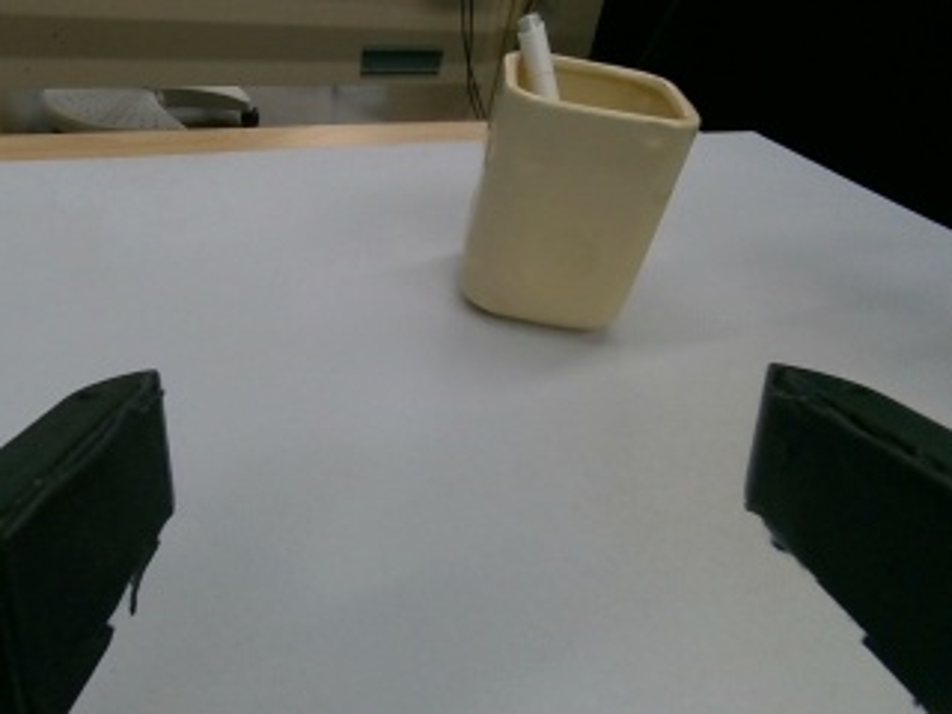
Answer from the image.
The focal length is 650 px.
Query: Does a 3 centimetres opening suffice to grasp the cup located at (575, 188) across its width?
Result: No.
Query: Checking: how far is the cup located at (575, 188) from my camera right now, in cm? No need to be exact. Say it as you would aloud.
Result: Twenty-eight centimetres.
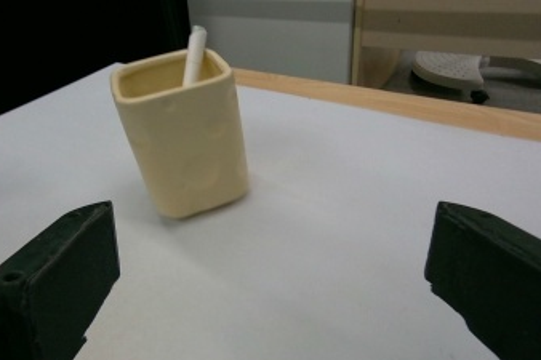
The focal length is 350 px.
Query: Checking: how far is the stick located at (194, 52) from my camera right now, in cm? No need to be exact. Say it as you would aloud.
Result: Twenty-six centimetres.
